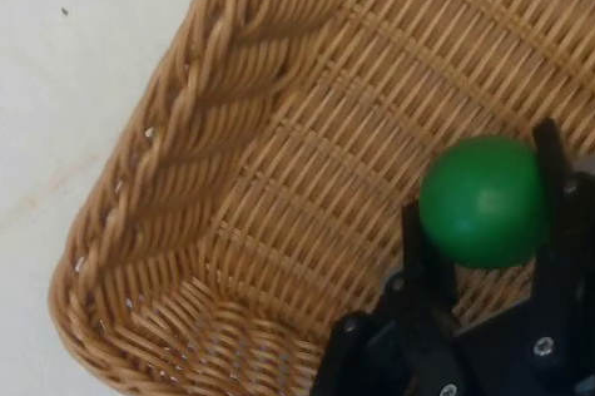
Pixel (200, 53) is 5.2 cm above the table.
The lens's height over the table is 28.8 cm.
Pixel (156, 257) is 3.1 cm above the table.
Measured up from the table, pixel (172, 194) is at 3.7 cm.
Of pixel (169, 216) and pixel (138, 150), pixel (169, 216) is lower.
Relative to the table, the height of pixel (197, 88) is 5.0 cm.
